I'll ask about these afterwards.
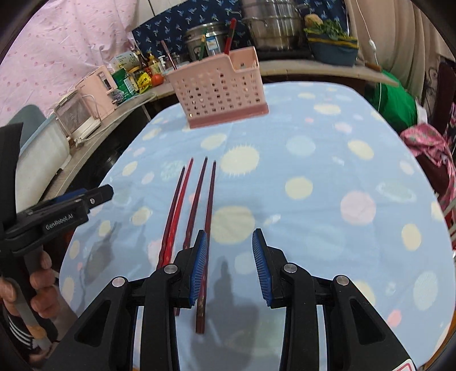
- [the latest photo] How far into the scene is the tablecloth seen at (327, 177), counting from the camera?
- About 20.4 cm
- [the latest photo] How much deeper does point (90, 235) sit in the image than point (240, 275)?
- About 9.5 cm
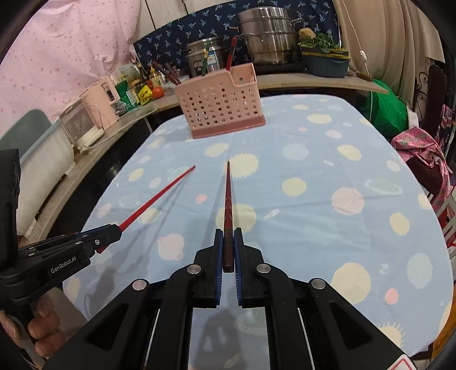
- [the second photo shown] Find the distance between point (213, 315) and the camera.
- About 14.8 cm
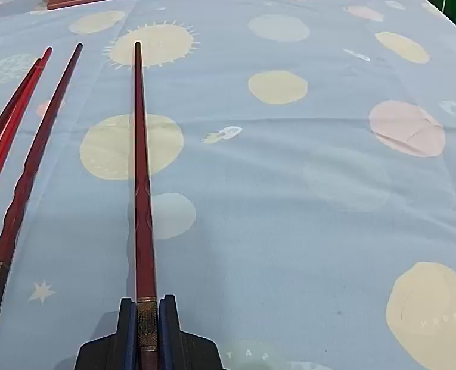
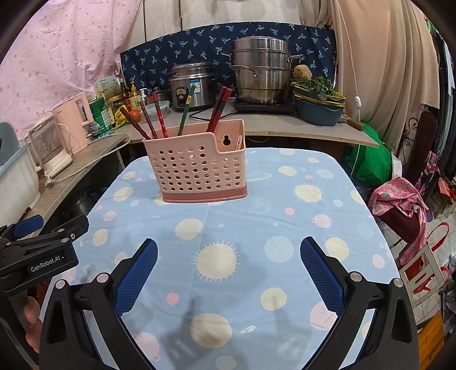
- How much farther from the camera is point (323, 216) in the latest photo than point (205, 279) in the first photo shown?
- 13.6 cm
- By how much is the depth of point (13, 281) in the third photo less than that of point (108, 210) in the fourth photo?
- 23.3 cm
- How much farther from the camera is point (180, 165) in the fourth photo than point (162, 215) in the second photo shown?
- 4.6 cm
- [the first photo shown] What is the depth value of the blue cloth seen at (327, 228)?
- About 16.4 cm
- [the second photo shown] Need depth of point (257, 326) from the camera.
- About 13.1 cm
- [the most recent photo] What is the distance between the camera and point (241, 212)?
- About 33.1 cm
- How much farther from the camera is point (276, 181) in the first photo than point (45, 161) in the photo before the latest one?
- 4.8 cm
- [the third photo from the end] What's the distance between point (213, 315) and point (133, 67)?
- About 152.4 cm
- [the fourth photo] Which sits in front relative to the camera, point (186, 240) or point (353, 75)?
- Point (186, 240)
